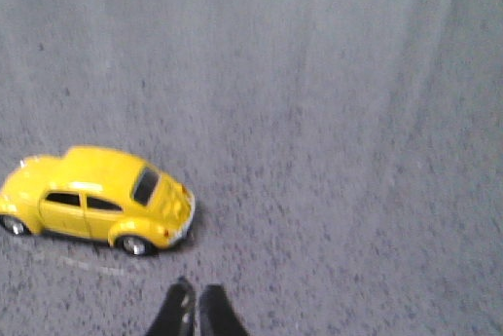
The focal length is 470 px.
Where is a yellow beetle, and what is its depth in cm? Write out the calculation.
Location: (96, 193)
Edge pixels: (5, 182), (194, 213)
Apparent span = √((194 - 5)² + (213 - 182)²) = 192 px
Real span ≈ 10.5 cm
Depth = focal length · real span / apparent span = 470 · 10.5 / 192 = 25.7 cm
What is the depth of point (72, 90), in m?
0.38
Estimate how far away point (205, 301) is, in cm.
10.1
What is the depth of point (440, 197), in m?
0.28
